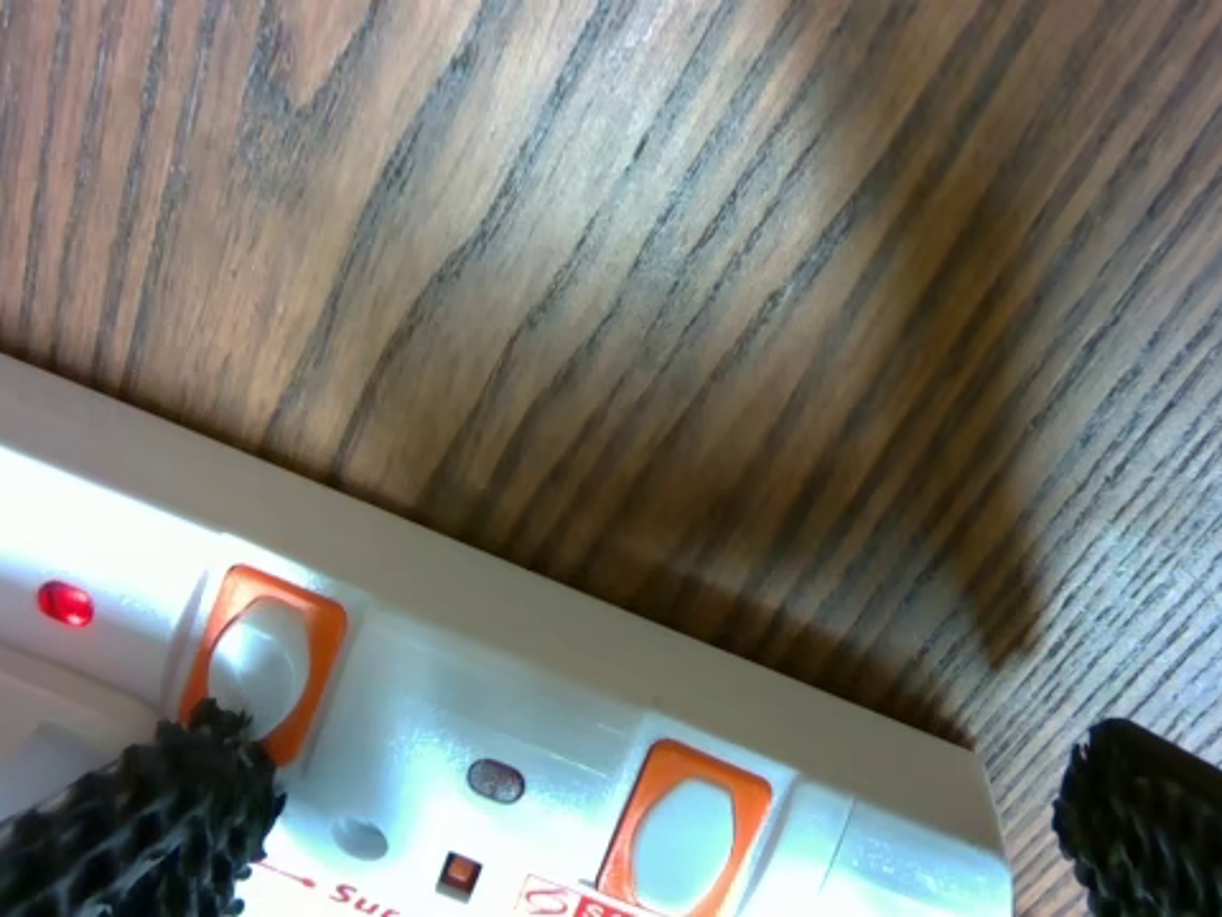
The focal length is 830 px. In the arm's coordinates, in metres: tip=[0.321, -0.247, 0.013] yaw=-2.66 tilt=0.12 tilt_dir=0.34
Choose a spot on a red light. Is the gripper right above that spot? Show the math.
Red light: pixel (64, 599)
Spot straight below the gripper: (680, 759)
Gap right in the picture ≈ -0.071 m
Gap up in the picture ≈ 0.017 m
Picture right, in the arm's axes = (cos(yaw), sin(yaw)) = (cos(-2.66), sin(-2.66)) = (-0.886, -0.463)
Picture up, in the arm's axes = (-sin(yaw), cos(yaw)) = (0.463, -0.886)
Move = gap right * picture right + gap up * picture up = -0.071 * (-0.886, -0.463) + 0.017 * (0.463, -0.886) = (0.071, 0.018) m
Goal = tip + move = (0.321, -0.247) + (0.071, 0.018) = (0.392, -0.229) m
Distance to move = sqrt(0.071^2 + 0.018^2) = 0.073 m
Lined up (within 0.02 m)? 0.073 >= 0.02, so no
